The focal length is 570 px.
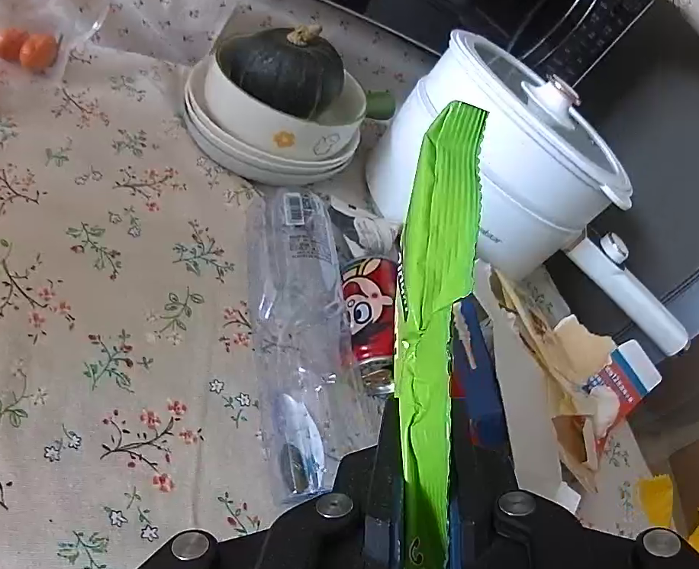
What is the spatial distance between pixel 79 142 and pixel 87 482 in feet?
0.859

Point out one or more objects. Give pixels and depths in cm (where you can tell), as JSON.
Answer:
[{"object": "green snack bag", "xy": [436, 312], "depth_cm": 8.6}, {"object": "flattened clear plastic bottle", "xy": [295, 335]}, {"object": "dark squash", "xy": [281, 83], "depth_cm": 35.8}, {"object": "red can", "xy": [368, 320]}, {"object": "blue box", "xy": [478, 380]}, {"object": "white electric pot", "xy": [518, 183], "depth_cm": 36.1}]

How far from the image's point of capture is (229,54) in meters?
0.365

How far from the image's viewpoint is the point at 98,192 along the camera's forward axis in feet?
1.034

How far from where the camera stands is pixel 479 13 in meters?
0.471

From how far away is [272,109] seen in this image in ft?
1.139

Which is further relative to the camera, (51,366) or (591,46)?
(591,46)

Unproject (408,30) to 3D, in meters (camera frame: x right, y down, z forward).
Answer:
(0.057, -0.288, 0.479)

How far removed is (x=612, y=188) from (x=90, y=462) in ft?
1.378

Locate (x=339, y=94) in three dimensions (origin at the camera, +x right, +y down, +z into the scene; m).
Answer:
(-0.013, -0.167, 0.395)

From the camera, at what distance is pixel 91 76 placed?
37.8 cm

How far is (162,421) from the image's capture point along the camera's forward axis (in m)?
0.246

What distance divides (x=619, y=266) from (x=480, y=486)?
1.535 ft

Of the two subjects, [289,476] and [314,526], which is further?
[289,476]

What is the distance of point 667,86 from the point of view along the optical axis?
1.902 feet

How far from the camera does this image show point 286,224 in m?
0.361

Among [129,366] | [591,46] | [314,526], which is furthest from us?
[591,46]

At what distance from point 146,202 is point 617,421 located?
50.7cm
